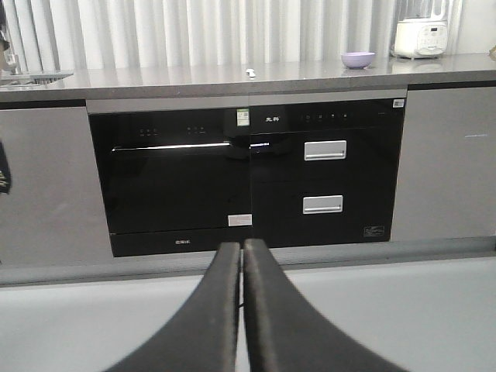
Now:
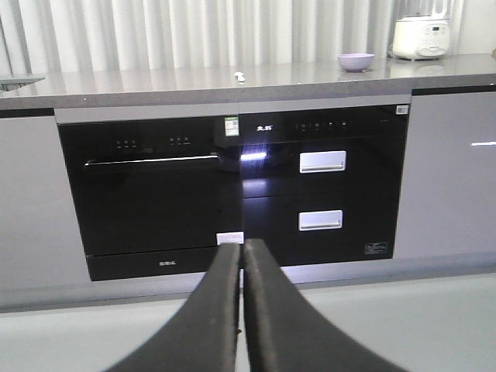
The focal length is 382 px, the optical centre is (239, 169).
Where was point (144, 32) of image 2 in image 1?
[163, 33]
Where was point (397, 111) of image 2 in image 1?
[394, 105]
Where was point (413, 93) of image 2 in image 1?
[409, 88]
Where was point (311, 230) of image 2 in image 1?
[314, 213]
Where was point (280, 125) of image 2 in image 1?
[286, 116]
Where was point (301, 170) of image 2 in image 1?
[306, 158]
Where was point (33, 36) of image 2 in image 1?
[62, 36]
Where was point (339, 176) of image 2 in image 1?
[340, 164]
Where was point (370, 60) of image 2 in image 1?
[371, 58]
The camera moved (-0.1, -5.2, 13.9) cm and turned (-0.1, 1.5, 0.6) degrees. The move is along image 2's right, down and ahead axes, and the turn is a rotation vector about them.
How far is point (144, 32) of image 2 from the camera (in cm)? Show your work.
In image 1: (163, 33)
Lens distortion: small
With the camera's turn undone = (163, 33) rotated by (0.1, -1.5, -0.6) degrees = (151, 32)
Parallax in x = 151 − 144 = 7 px, too small to triangulate
Depth by eye ≈ 175.0 cm
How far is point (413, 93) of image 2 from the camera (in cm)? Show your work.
In image 1: (409, 88)
Lens distortion: small
With the camera's turn undone = (409, 88) rotated by (0.1, -1.5, -0.6) degrees = (396, 87)
Parallax in x = 396 − 413 = -17 px
Pixels from centre = 396 − 239 = 157 px
Depth = (focal length × move right − pixels from centre × move ahead) / parallax = (382 × (-0.1) − 157 × 13.9) / (-17) = (-38.2 − 2182.3) / (-17) = -2220.5 / (-17) = 130.6 cm
